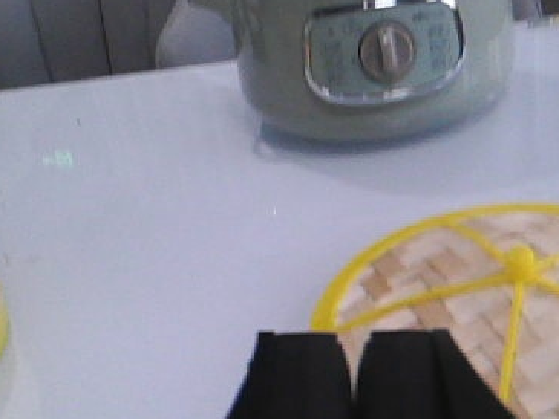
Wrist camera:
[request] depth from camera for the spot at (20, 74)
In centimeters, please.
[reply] It's about 156.7 centimeters away.
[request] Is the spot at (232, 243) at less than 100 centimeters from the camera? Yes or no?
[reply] Yes
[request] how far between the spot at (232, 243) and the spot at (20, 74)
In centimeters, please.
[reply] About 119.0 centimeters, straight-line.
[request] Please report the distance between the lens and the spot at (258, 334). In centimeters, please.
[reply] 42.0 centimeters, roughly.
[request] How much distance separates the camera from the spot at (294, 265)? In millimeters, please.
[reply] 485 millimeters from the camera.
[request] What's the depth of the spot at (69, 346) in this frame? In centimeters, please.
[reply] Around 45.2 centimeters.
